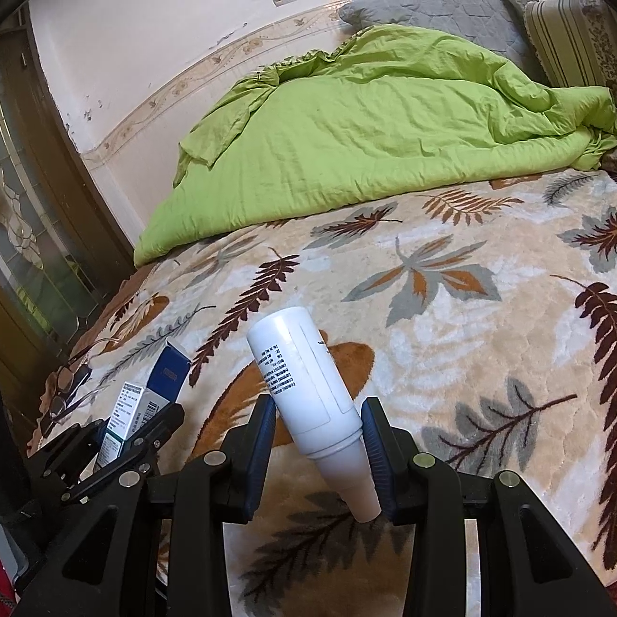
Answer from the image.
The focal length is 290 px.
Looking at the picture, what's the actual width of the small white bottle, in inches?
1.1 inches
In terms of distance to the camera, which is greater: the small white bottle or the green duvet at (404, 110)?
the green duvet
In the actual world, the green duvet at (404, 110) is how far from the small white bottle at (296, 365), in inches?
25.1 inches
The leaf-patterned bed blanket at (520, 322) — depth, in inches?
7.4 inches
